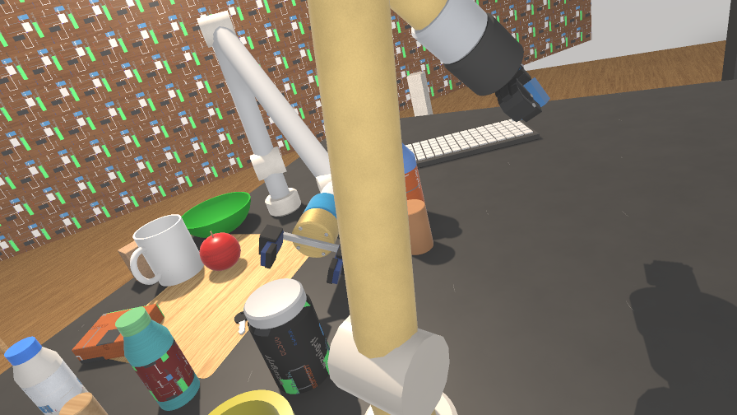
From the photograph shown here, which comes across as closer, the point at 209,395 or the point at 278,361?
the point at 278,361

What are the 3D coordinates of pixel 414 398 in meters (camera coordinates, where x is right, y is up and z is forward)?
(0.031, -0.127, 0.277)

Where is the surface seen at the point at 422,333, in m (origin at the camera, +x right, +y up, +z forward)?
(0.038, -0.087, 0.290)

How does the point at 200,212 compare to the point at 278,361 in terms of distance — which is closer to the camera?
the point at 278,361

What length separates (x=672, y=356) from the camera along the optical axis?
36.7 cm

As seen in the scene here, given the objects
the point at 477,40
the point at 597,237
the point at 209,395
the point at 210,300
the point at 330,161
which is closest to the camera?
the point at 330,161

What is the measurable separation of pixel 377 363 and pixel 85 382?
0.471m

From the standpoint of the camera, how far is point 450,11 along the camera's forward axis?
37.2cm

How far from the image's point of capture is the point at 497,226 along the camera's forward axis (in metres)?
0.617

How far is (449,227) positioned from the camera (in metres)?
0.649

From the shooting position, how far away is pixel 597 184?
2.139 feet

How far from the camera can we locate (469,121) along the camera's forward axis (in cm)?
108.3

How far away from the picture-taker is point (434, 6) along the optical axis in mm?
373

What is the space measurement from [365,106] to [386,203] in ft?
0.192

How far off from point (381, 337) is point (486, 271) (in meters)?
0.295

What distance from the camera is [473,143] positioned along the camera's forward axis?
2.919 feet

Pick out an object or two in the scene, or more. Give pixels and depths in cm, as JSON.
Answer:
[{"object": "bowl", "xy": [217, 212], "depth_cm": 90.7}, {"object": "cylinder", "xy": [419, 227], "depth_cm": 58.4}, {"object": "bottle", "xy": [43, 375], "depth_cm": 46.5}]

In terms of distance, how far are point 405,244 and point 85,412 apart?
0.392 meters
